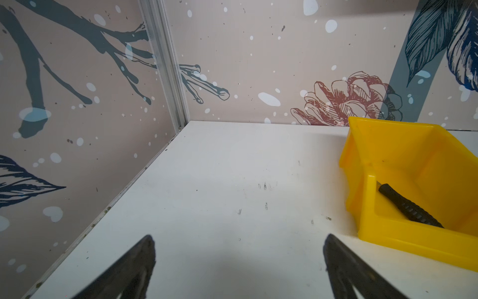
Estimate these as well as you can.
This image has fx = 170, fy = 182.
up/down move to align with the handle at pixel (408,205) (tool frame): 72 millimeters down
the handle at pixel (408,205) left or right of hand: right
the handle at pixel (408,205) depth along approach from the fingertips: 96 millimeters
